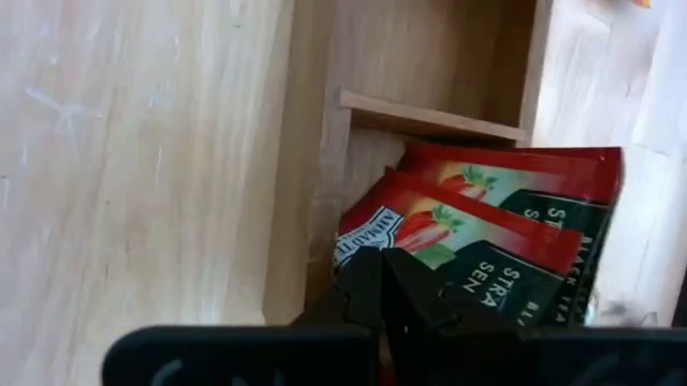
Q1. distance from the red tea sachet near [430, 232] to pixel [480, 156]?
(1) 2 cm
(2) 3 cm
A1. (2)

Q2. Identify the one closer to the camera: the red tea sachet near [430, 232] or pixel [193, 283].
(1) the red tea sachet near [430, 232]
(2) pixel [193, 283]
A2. (1)

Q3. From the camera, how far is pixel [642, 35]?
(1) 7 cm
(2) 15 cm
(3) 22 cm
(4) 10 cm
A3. (3)

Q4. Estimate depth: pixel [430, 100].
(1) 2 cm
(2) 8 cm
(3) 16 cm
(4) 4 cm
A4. (3)

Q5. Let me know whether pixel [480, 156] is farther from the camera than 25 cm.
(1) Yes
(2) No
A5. (2)

